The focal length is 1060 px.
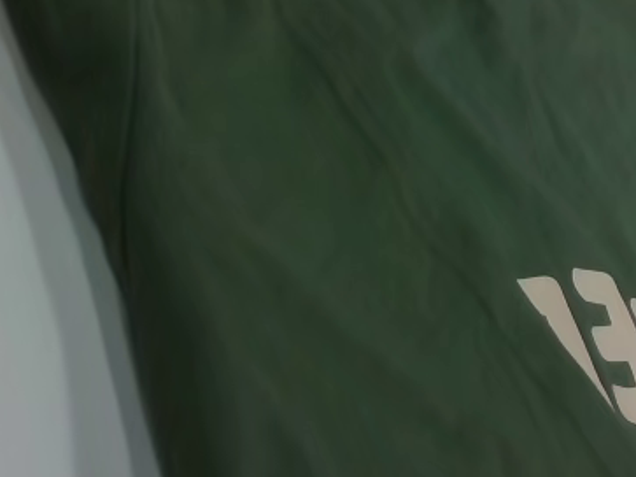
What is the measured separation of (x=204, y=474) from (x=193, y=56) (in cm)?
10.2

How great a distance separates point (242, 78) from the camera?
0.261m

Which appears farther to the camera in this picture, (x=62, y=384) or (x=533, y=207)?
(x=533, y=207)

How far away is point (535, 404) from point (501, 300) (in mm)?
31

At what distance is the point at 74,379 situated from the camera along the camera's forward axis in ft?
0.644

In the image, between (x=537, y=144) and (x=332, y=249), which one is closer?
(x=332, y=249)

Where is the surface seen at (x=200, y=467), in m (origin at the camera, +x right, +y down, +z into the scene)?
(-0.022, 0.043, 0.198)

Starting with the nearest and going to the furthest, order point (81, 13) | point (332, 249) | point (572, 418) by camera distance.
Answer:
point (81, 13) → point (332, 249) → point (572, 418)

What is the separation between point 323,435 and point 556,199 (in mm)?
171

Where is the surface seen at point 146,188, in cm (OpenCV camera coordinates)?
(-3.4, -1.0, 21.1)

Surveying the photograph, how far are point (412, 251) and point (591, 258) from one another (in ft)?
0.353

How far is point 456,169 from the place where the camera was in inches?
12.60

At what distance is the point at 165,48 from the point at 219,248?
0.053m

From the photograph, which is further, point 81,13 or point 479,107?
point 479,107

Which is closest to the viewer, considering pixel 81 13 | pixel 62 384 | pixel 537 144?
pixel 62 384

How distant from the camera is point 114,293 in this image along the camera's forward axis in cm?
21.2

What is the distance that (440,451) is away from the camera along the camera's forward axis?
254 mm

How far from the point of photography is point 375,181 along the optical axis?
0.932 feet

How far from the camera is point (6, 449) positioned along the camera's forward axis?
180 millimetres

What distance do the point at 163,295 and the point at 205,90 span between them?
6.2 centimetres

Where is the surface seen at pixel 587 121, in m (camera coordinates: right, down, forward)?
(0.102, -0.044, 0.409)

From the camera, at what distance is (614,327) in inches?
14.17

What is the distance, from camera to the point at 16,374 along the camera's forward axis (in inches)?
7.40
